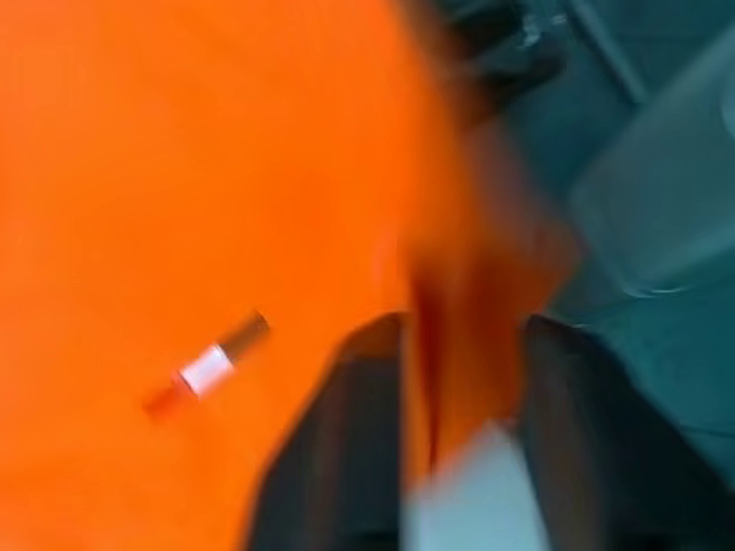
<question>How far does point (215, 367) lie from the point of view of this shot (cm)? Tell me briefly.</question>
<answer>About 15.6 centimetres from the camera.</answer>
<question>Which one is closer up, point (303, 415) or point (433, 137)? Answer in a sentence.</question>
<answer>I'd say point (303, 415).</answer>
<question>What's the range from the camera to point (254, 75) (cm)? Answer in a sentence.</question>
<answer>Its depth is about 15.3 centimetres.</answer>
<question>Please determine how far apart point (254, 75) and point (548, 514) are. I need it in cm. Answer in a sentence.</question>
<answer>I get 11.0 centimetres.</answer>
